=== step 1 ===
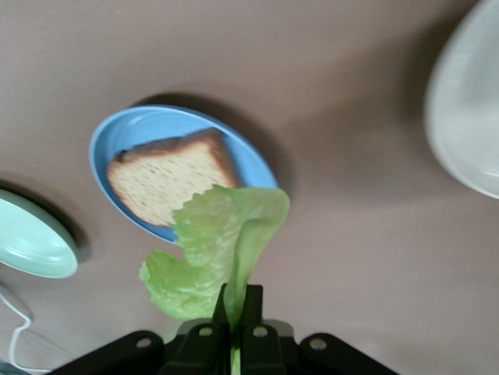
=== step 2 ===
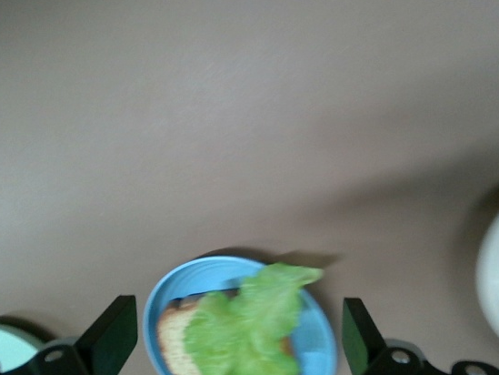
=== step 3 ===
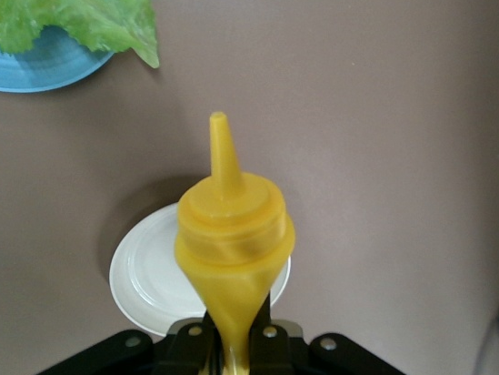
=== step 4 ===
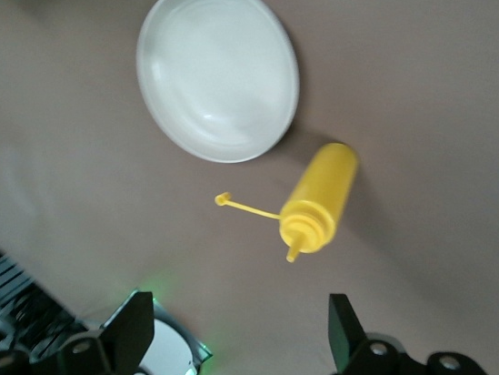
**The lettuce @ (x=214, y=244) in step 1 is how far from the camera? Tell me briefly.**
It's roughly 0.14 metres from the lens.

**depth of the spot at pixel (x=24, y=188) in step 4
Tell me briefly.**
Estimated at 0.70 metres.

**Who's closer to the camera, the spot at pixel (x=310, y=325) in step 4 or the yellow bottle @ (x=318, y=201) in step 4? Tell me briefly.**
That would be the yellow bottle @ (x=318, y=201) in step 4.

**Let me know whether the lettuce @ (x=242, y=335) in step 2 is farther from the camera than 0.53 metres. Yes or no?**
no

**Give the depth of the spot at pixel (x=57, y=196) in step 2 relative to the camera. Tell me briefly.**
It's roughly 0.40 metres from the lens.

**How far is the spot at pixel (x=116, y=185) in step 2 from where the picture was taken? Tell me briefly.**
The camera is 0.37 metres from the spot at pixel (x=116, y=185) in step 2.

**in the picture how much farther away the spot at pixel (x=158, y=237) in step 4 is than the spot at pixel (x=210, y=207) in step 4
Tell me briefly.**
Approximately 0.08 metres.

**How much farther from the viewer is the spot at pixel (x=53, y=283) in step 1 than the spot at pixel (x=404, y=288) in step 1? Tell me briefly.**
Around 0.24 metres, I think.

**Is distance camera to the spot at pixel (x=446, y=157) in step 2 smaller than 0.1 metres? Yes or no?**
no

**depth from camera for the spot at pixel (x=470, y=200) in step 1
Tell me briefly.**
About 0.32 metres from the camera.

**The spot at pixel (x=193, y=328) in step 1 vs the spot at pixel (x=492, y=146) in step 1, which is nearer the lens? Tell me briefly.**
It's the spot at pixel (x=193, y=328) in step 1.

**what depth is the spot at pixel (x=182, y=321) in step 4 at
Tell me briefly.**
Around 0.68 metres.

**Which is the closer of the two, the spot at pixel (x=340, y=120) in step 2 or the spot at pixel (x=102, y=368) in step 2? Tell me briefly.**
The spot at pixel (x=102, y=368) in step 2 sits closer.

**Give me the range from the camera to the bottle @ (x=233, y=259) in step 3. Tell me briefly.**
I'd estimate 0.11 metres.

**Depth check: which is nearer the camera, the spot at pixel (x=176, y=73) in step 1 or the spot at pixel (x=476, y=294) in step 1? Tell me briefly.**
It's the spot at pixel (x=176, y=73) in step 1.

